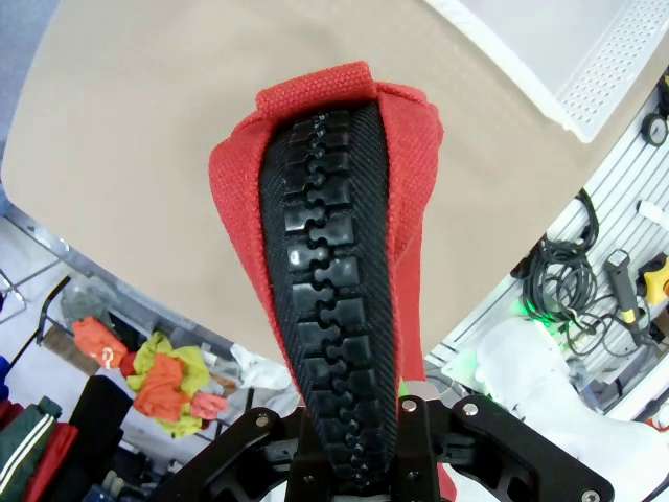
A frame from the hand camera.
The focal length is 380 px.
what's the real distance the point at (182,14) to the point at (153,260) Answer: 0.264 meters
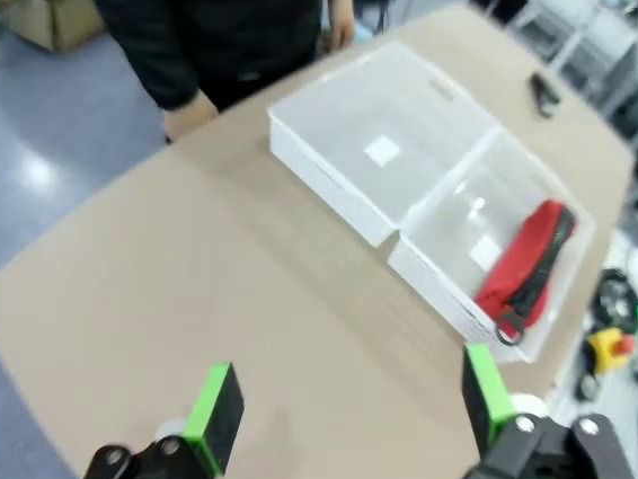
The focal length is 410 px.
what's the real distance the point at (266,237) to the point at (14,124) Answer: 1.794 meters
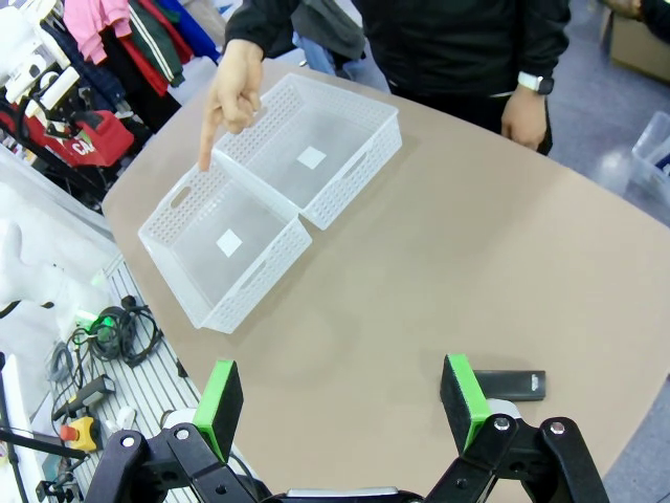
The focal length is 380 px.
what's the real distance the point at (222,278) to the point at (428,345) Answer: 0.355 meters
